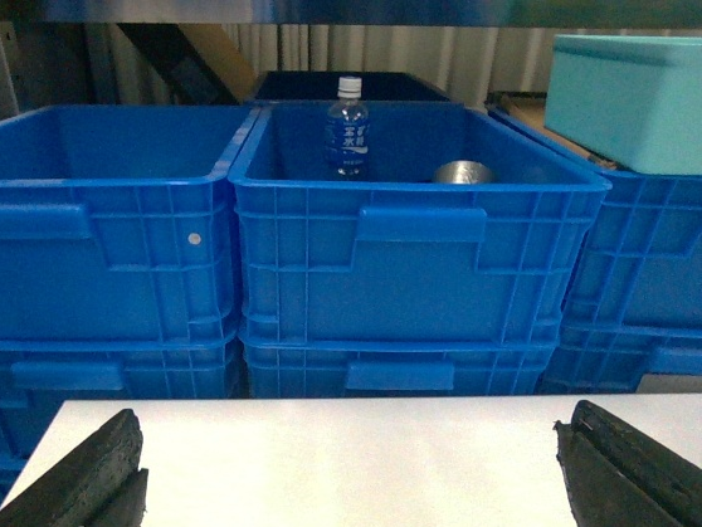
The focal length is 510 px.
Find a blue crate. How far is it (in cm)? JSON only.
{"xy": [388, 257], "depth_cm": 43.6}
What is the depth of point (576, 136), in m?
0.538
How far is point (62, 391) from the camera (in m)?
0.507
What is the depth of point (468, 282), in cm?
45.1
